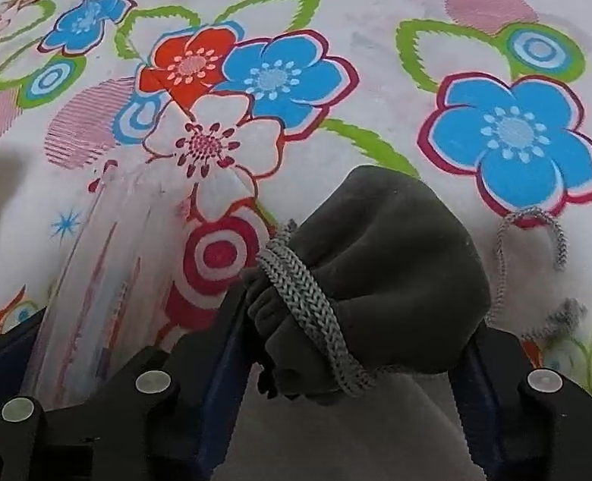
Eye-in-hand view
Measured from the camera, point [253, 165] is 184 millimetres away.
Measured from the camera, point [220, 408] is 84 millimetres away.
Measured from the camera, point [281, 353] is 95 millimetres away.
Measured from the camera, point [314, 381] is 94 millimetres away.
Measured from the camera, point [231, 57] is 226 millimetres away.
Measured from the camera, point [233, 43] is 232 millimetres away.
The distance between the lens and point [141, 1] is 282 millimetres.
